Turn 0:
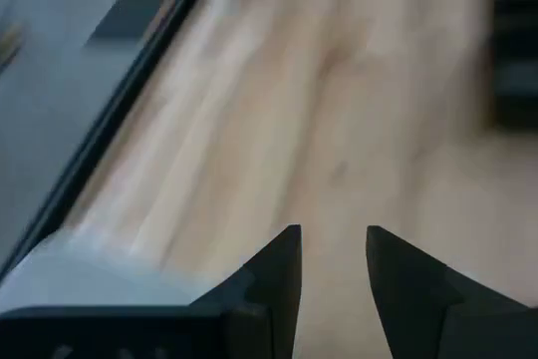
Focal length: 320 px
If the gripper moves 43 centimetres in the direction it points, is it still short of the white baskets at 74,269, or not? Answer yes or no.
No

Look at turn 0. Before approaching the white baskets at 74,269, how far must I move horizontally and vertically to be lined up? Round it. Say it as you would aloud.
Left: twenty-five centimetres, down: fourteen centimetres

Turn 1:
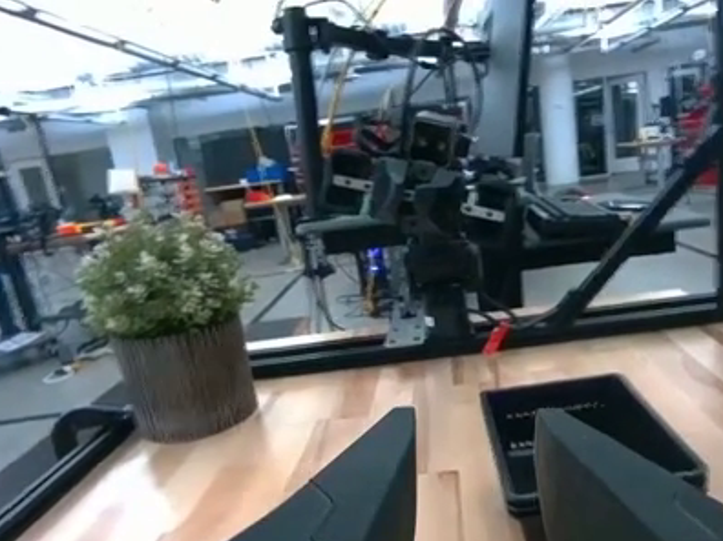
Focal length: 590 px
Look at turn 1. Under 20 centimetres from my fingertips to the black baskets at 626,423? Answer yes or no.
No

